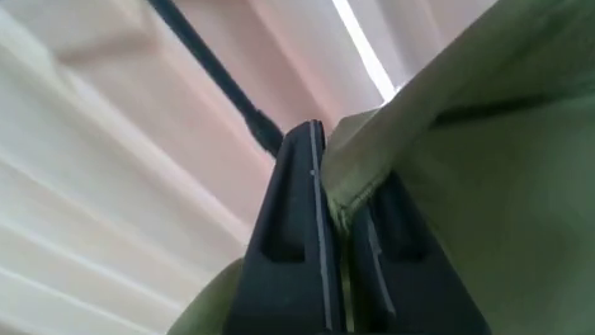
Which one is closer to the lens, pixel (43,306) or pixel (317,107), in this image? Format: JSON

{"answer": "pixel (317,107)"}

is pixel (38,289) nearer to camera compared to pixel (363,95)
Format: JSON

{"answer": false}

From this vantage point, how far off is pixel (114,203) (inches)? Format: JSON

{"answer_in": 31.8}

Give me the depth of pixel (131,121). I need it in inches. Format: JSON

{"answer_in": 25.8}

